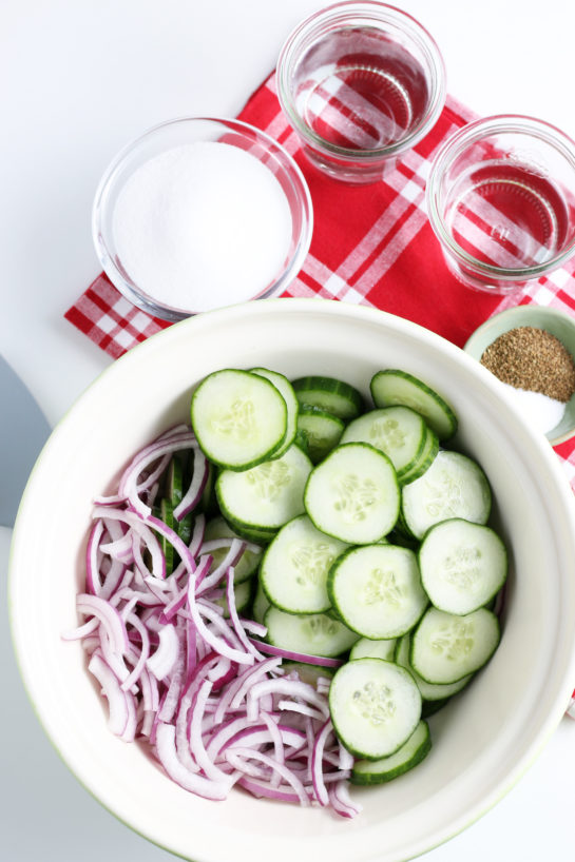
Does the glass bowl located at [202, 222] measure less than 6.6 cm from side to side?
no
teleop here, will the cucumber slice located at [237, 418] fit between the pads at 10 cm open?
yes
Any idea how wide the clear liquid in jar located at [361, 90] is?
7.2 cm
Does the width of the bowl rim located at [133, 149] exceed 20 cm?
no
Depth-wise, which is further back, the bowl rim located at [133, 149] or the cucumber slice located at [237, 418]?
the bowl rim
